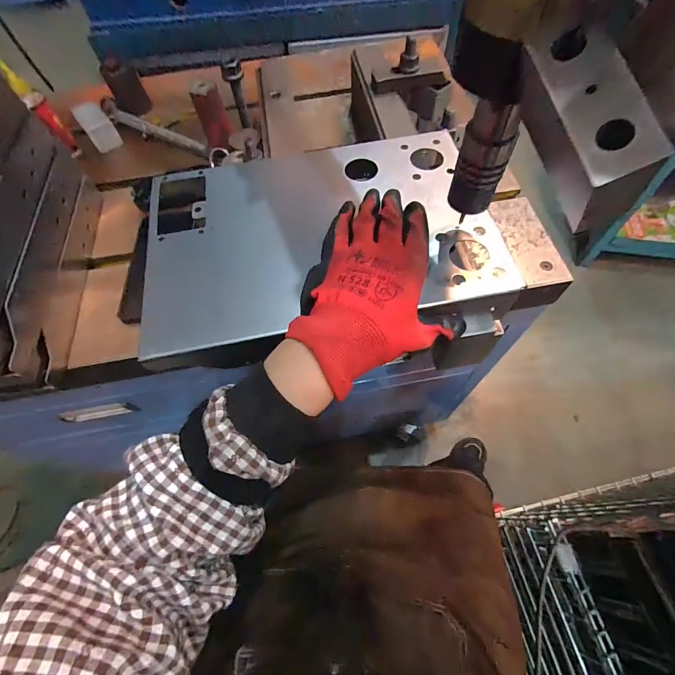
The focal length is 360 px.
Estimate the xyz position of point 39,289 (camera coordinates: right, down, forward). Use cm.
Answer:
(-32.4, -5.3, 38.7)

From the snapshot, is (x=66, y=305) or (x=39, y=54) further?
(x=39, y=54)

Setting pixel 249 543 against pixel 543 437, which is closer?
pixel 249 543

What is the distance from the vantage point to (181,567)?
8.33 inches

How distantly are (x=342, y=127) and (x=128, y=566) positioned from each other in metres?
0.614

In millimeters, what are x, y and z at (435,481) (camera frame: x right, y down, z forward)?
(166, 243, 601)

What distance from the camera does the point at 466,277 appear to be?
289 mm

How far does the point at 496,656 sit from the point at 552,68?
1.717 feet

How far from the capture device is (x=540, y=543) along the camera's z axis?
0.606m

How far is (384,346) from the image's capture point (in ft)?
0.762

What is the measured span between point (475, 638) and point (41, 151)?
75.3cm

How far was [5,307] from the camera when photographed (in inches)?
13.37

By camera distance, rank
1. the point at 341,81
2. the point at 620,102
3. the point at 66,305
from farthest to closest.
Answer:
the point at 341,81
the point at 66,305
the point at 620,102

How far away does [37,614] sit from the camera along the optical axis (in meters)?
0.176

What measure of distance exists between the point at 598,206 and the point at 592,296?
33.5cm

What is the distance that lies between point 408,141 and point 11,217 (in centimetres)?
41.5

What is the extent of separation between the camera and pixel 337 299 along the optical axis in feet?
0.781

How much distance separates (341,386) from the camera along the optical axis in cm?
22.3

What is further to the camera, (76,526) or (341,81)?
(341,81)

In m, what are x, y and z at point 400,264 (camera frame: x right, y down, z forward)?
(0.045, -0.052, 0.250)

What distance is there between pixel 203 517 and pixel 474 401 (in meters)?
1.132

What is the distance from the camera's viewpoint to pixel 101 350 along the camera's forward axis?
1.571ft

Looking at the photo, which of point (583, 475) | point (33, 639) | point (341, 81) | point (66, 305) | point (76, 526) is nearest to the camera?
point (33, 639)
